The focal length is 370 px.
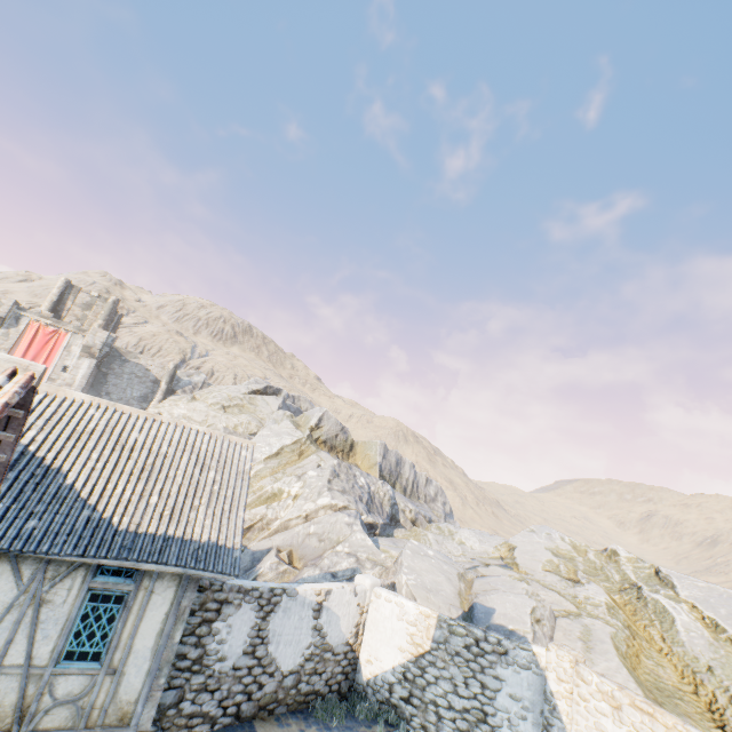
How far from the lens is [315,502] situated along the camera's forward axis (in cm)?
2123

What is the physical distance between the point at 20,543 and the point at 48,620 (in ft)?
5.35

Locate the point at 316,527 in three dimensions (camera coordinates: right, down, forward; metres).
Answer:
(-2.63, 8.55, 19.33)

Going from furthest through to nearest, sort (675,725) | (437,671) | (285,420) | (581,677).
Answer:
(285,420) → (437,671) → (581,677) → (675,725)

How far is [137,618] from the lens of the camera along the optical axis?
750 cm

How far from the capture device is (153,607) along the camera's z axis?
7691 mm

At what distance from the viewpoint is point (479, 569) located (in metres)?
18.2

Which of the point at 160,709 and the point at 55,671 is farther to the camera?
the point at 160,709

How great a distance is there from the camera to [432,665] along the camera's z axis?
1069 cm

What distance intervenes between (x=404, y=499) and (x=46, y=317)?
36741 millimetres

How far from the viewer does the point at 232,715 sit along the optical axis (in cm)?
873

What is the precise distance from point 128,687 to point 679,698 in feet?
46.7

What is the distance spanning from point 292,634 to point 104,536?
5.71 metres

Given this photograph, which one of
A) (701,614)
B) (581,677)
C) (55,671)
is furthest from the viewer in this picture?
(701,614)

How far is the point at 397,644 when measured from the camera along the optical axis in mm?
11211

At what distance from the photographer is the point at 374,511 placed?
25.2 m

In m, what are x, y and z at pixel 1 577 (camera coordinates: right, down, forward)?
(-6.65, 3.85, 6.68)

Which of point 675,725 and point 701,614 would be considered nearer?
point 675,725

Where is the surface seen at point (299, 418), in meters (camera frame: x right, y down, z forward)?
(-6.74, 5.24, 36.84)

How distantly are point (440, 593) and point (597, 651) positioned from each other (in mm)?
4927

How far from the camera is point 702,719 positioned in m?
9.70

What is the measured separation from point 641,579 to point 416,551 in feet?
31.6

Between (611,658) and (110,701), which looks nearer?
(110,701)
